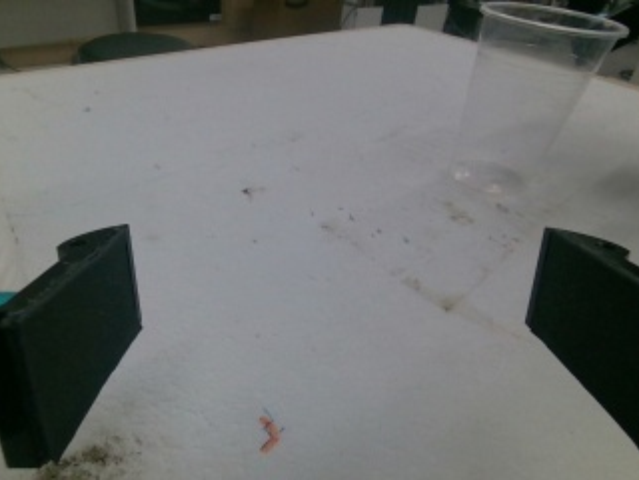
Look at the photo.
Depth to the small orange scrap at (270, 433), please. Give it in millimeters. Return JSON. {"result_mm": 129}
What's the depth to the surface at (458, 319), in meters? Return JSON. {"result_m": 0.179}
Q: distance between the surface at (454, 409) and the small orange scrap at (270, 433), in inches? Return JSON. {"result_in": 2.4}
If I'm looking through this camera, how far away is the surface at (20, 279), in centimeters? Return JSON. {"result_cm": 13.9}
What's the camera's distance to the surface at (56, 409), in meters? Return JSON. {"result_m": 0.062}
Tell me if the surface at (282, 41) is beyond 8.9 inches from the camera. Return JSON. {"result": true}
